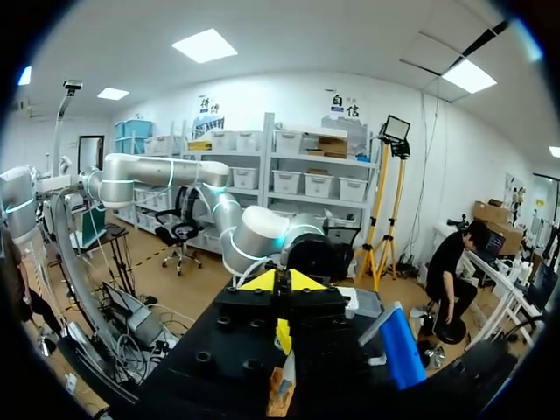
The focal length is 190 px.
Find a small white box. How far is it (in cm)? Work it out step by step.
Location: (286, 179)
Endpoints: (274, 181), (297, 183)
Apparent size = √((297 - 274)² + (183 - 181)²) = 23 px
Physical size ≈ 24.2 cm
Distance from the camera = focal length × physical size / apparent size = 190 × 24.2 / 23 = 199.9 cm
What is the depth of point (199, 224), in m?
2.414
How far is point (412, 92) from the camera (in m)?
1.761
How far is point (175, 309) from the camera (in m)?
1.269
